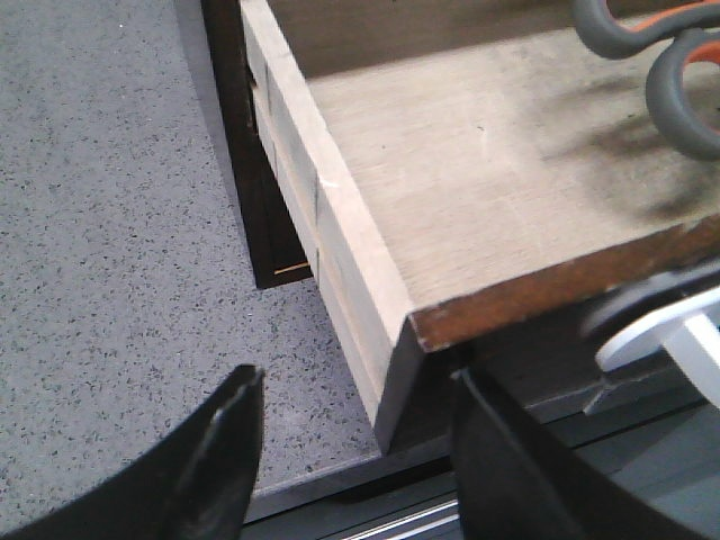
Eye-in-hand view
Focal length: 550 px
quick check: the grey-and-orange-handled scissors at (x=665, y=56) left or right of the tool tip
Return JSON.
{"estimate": "right"}

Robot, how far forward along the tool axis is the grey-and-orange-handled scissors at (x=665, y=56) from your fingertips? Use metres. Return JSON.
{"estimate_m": 0.101}

